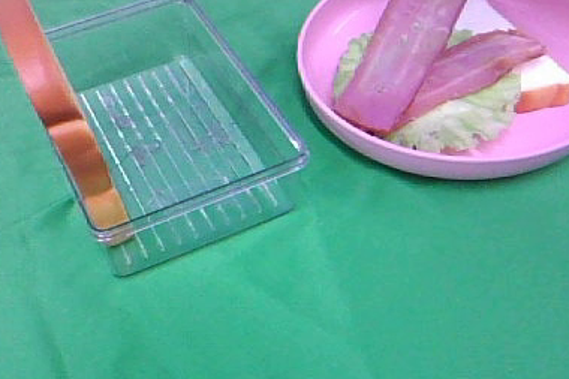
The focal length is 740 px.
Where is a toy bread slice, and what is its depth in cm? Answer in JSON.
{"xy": [42, 75], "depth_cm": 36.3}
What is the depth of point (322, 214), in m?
0.456
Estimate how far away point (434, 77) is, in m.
0.467
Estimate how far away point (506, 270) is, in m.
0.423
